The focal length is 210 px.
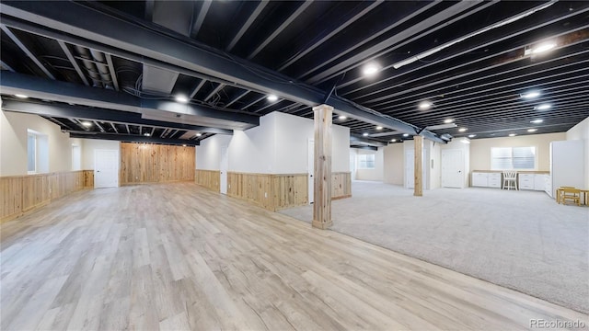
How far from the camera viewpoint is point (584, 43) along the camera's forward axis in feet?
8.94

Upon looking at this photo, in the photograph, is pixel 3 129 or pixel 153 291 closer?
pixel 153 291

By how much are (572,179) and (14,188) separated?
1584cm

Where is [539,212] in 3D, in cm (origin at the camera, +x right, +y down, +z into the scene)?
(624, 121, 536)

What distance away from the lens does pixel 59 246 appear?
3117 millimetres

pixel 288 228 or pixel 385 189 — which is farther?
pixel 385 189

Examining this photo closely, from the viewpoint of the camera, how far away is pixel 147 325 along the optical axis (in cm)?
162

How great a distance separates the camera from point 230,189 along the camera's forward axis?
809 centimetres

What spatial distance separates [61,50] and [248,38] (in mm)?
2766

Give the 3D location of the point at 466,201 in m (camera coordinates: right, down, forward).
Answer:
(5.68, 1.20, 6.98)

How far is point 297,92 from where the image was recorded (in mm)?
3805

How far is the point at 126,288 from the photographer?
2.11 metres

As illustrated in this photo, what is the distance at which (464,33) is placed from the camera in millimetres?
2400

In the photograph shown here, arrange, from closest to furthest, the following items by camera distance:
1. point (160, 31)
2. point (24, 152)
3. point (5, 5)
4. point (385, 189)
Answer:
point (5, 5), point (160, 31), point (24, 152), point (385, 189)

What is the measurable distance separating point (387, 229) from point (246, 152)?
4.99 meters

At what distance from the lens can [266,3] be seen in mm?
1989

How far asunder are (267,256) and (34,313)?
2103 millimetres

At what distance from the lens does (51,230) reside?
153 inches

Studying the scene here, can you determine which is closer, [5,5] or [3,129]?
[5,5]

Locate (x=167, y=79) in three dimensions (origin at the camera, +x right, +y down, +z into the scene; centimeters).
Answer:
(-208, -142, 347)

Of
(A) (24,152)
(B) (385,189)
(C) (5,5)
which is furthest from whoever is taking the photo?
(B) (385,189)

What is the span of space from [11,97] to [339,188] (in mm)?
8694

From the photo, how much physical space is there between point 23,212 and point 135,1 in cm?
643
